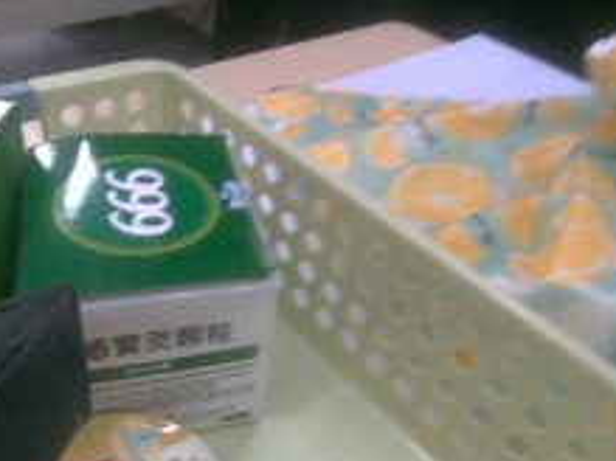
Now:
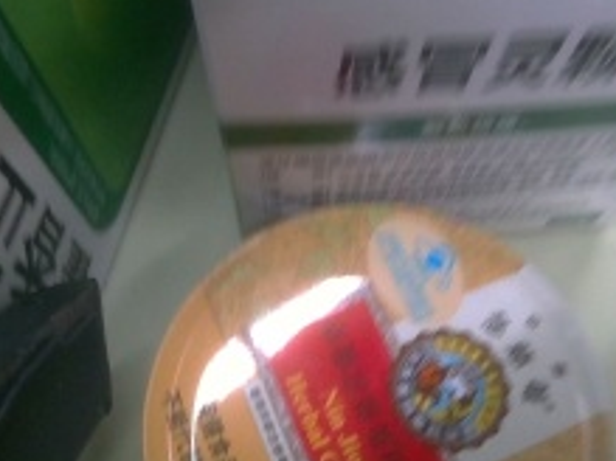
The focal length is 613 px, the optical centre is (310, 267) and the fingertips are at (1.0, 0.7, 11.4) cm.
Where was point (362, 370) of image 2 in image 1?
out of view
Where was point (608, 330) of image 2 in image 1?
out of view
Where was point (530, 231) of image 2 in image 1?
[216, 427]
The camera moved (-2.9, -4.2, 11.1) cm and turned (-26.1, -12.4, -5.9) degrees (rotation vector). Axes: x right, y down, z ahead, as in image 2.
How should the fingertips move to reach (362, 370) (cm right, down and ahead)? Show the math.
Same point in image 1: out of view, so can't triangulate
Estimated depth ≈ 9.1 cm
Right of the camera = (x - centre x) * depth / focal length = (362 - 310) * 9.1 / 613 = 0.8 cm
Down from the camera = (y - centre y) * depth / focal length = (370 - 267) * 9.1 / 613 = 1.5 cm
From the fingertips = (right, down, depth) - fingertips = (0.8, 1.5, 9.1) - (1.0, 0.7, 11.4) = (-0.2, 0.8, -2.3) cm
If I closed now, would that point be between the fingertips? yes
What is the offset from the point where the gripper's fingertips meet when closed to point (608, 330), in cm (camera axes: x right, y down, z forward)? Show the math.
Same point in image 1: out of view, so can't triangulate
Estimated depth ≈ 11.9 cm
Right of the camera = (x - centre x) * depth / focal length = (608 - 310) * 11.9 / 613 = 5.8 cm
Down from the camera = (y - centre y) * depth / focal length = (330 - 267) * 11.9 / 613 = 1.2 cm
From the fingertips = (right, down, depth) - fingertips = (5.8, 1.2, 11.9) - (1.0, 0.7, 11.4) = (4.8, 0.5, 0.5) cm
If I closed now, would that point be between the fingertips? maybe
